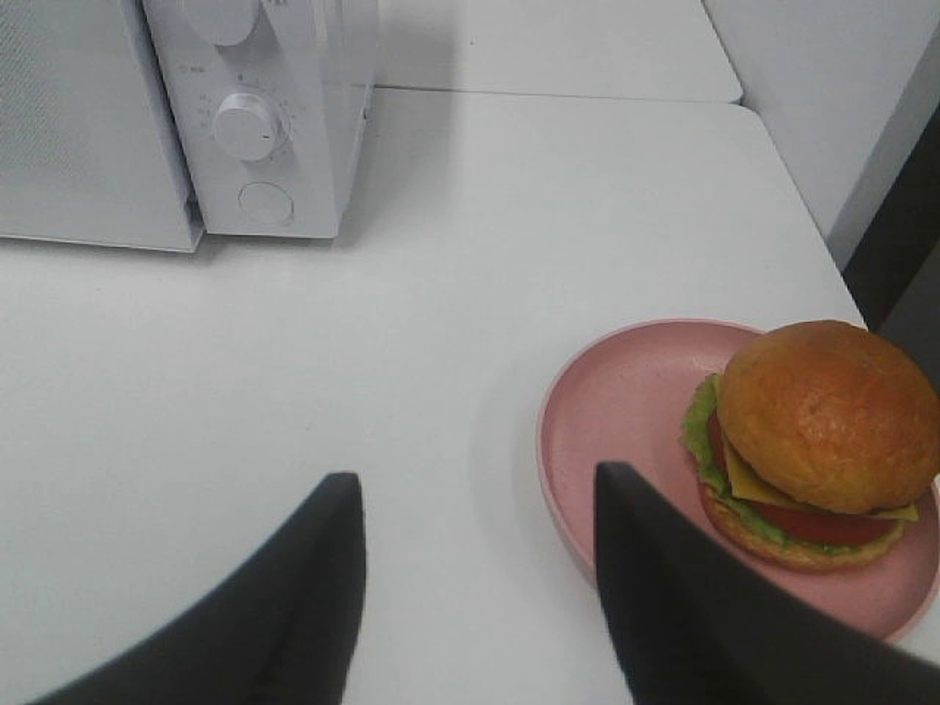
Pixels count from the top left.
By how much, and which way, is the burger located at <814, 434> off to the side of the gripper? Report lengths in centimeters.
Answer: Right: 15.3 centimetres.
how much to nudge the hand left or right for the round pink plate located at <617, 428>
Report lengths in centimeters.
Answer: Right: 9.0 centimetres.
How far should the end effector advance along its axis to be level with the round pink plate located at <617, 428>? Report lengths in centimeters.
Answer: About 27.1 centimetres.
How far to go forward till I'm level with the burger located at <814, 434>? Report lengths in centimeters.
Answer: About 17.9 centimetres.
